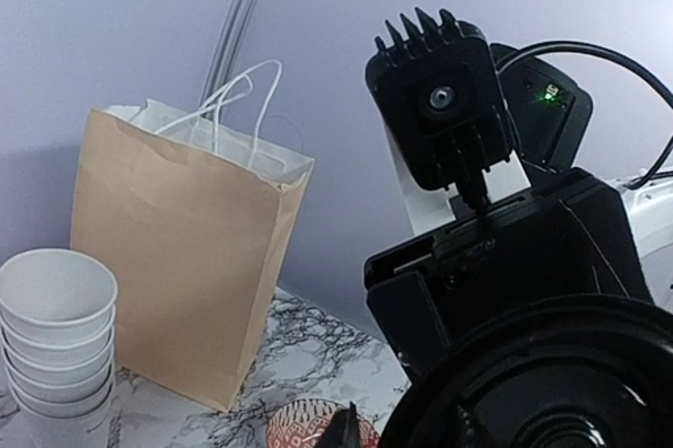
1. Would a gripper entering from the right border of the photo reach the brown bag at (191, 225) sooner than one entering from the left border?
No.
2. In the camera image, if the gripper moves a little to the right, is it moving toward or away from the top cup?
Away from.
